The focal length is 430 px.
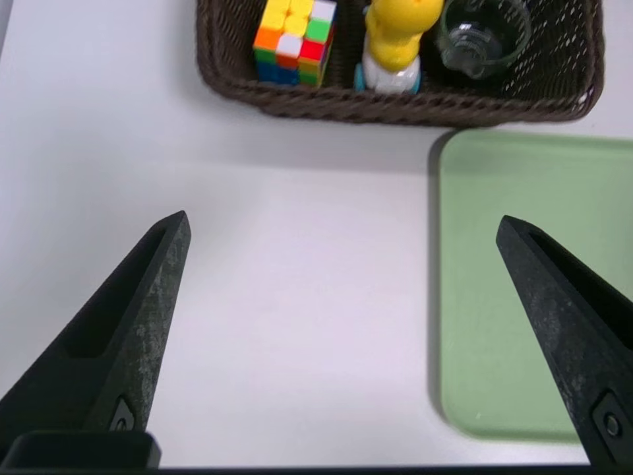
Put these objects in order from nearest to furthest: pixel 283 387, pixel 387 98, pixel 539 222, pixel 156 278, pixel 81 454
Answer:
pixel 81 454 → pixel 156 278 → pixel 387 98 → pixel 283 387 → pixel 539 222

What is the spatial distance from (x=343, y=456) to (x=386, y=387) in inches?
2.57

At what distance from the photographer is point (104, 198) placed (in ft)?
1.266

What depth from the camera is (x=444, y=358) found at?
360mm

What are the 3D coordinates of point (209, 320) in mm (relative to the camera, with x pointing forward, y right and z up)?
(365, -92, -72)

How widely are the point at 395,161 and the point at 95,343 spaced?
0.356 metres

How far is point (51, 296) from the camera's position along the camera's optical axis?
14.36 inches

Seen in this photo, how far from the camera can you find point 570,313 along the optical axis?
0.296 feet

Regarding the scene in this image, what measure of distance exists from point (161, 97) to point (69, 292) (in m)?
0.200

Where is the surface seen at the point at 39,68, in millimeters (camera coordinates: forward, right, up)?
(413, -274, 167)

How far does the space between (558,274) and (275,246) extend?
298 millimetres

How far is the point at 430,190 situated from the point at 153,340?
341mm

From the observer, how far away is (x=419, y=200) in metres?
0.394

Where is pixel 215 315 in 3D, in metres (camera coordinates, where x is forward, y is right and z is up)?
(0.366, -0.088, -0.067)

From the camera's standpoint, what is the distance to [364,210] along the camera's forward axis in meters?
0.390

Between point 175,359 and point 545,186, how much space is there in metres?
0.368

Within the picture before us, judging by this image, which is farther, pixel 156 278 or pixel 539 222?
pixel 539 222

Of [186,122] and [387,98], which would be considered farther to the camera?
[186,122]

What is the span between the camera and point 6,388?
347mm

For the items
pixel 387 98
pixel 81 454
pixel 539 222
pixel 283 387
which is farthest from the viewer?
pixel 539 222

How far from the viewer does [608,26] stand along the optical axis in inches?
17.47

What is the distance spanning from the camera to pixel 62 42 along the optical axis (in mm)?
420

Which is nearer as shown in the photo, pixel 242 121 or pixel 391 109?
pixel 391 109
